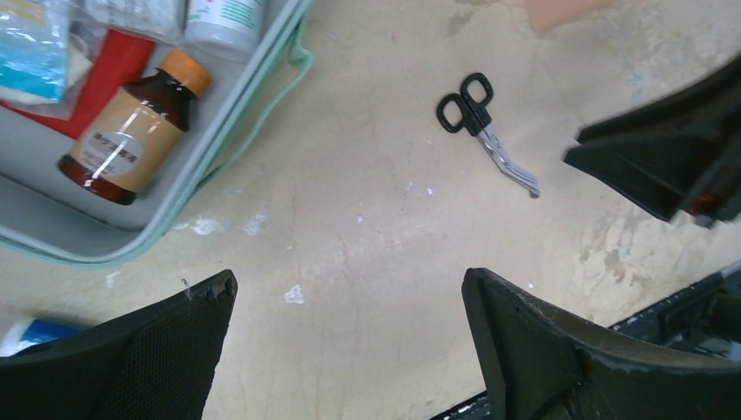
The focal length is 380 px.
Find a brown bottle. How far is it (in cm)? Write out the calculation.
Location: (132, 131)
Edges: (89, 190), (195, 62)
Apparent span = sqrt((195 - 89)^2 + (190 - 62)^2) = 166 px
Real span: about 9.7 cm
Distance = focal length * real span / apparent span = 380 * 9.7 / 166 = 22.2 cm
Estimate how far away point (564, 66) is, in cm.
38.0
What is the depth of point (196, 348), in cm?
11.4
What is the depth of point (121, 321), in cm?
9.3
